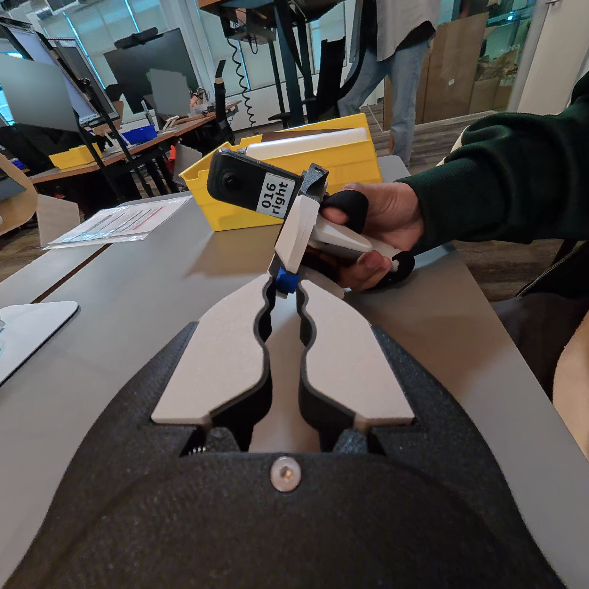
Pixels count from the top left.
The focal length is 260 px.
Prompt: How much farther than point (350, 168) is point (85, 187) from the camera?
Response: about 1746 mm

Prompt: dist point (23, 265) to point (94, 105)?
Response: about 2345 mm

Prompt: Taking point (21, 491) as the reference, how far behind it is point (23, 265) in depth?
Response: about 2401 mm

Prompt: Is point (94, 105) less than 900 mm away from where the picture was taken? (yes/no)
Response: no

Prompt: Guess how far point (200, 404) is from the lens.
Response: about 66 mm

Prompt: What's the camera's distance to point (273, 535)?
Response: about 42 mm

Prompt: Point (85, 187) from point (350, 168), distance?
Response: about 2597 mm

